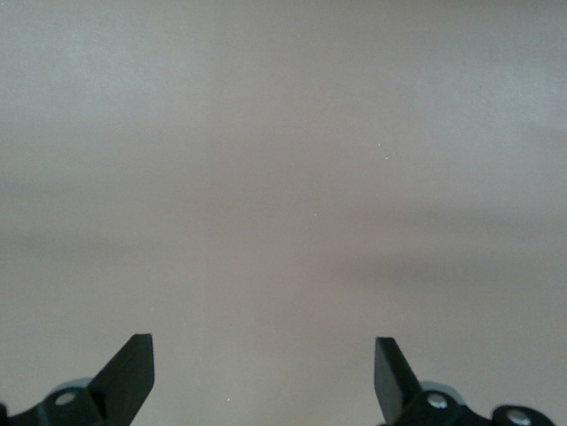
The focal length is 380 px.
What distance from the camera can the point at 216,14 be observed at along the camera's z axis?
20.05 inches

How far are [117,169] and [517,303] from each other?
661mm

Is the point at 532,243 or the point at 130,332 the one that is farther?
the point at 130,332

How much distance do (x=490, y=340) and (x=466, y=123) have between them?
1.178 feet

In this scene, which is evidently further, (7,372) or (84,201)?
(7,372)

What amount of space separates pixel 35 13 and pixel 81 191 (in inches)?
9.72

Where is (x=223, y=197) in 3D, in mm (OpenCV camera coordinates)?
(-89, -23, 569)

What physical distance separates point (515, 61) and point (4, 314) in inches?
34.29

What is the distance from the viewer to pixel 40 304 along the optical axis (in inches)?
24.15

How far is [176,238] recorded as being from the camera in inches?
23.02

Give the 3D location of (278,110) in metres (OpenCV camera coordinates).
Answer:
(-0.007, -0.146, 0.538)

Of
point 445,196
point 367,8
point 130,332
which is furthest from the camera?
point 130,332

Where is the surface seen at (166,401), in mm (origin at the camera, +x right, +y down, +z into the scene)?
(-201, 323, 654)

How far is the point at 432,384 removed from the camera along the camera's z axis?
0.64 meters

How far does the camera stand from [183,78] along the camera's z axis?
20.84 inches

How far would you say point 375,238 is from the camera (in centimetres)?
58.0

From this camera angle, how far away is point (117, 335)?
0.62 m

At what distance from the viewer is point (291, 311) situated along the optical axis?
2.004 ft

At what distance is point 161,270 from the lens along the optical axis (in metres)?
0.60

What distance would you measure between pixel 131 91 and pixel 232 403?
52.9 cm

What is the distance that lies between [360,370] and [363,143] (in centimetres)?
37.8

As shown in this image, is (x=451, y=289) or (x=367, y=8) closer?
(x=367, y=8)

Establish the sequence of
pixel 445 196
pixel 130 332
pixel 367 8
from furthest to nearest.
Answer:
1. pixel 130 332
2. pixel 445 196
3. pixel 367 8
